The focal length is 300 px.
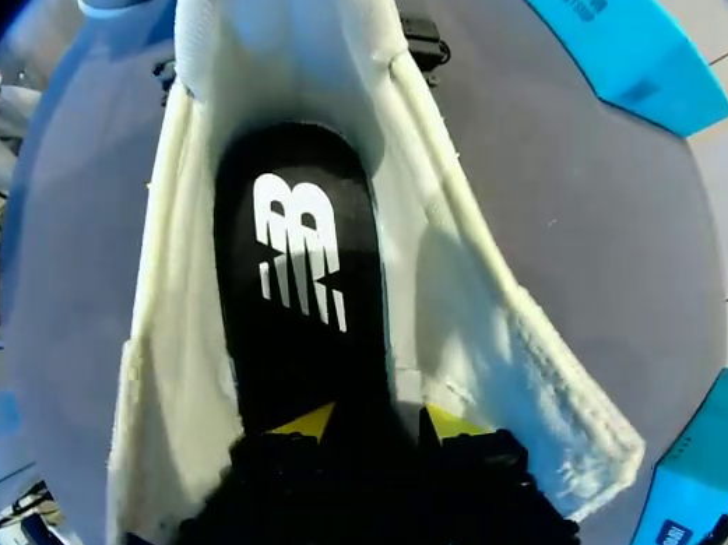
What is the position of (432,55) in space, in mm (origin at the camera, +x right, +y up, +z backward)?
(28, 98, -102)

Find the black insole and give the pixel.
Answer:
[299, 269]

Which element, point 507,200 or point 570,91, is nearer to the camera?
point 507,200

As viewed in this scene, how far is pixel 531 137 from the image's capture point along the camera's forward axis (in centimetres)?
16.6

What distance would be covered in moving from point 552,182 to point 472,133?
64 millimetres

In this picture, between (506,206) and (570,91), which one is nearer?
(506,206)

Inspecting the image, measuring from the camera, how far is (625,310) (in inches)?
6.21

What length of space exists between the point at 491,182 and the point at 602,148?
0.474ft

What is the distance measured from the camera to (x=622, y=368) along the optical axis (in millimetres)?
152

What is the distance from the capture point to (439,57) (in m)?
0.104

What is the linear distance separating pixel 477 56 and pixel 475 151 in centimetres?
10.2

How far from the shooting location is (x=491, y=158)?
16.0 centimetres

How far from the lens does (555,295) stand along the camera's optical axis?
0.152 m

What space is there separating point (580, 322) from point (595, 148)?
15.2 centimetres

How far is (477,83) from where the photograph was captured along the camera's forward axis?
0.169 m

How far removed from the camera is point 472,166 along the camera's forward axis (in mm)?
158

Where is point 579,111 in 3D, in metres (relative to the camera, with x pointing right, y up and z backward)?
(0.185, 0.150, -0.179)
